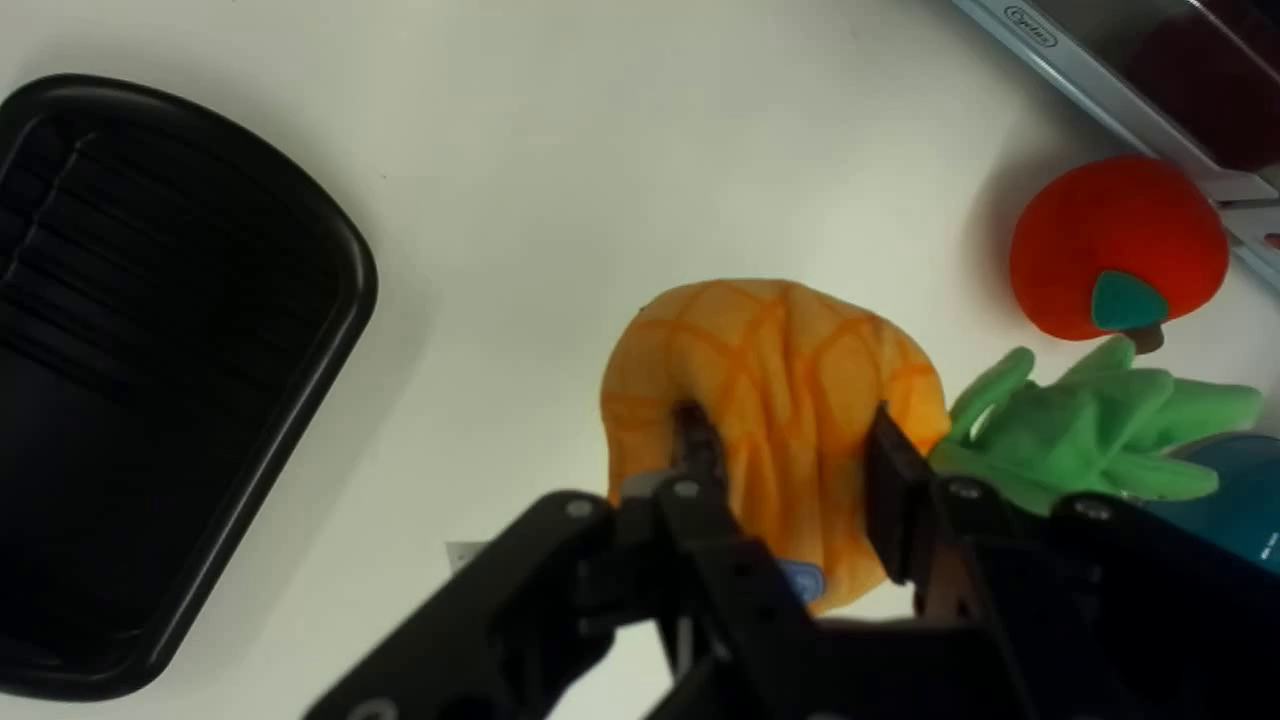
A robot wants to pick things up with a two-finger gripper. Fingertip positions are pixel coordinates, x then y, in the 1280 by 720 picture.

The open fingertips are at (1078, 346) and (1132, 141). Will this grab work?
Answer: Yes

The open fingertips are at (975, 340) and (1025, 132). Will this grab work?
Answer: No

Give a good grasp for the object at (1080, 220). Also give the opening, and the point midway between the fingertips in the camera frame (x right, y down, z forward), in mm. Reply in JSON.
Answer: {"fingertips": [[1099, 352], [1121, 140]], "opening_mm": 90, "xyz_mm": [200, -50, 316]}

